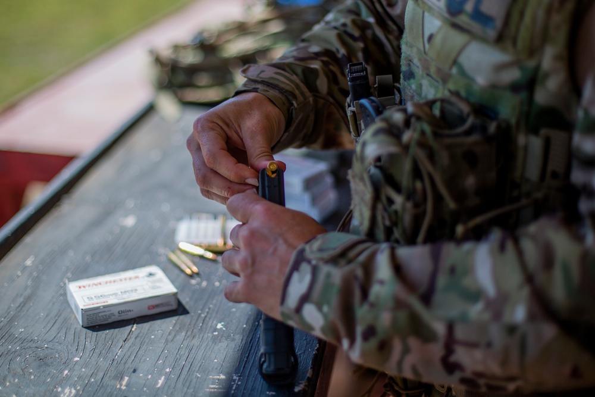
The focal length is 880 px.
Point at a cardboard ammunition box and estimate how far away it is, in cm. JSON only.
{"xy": [122, 296], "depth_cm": 65.7}
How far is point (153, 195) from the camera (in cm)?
86.6
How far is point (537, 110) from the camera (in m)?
0.515
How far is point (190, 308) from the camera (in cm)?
67.0
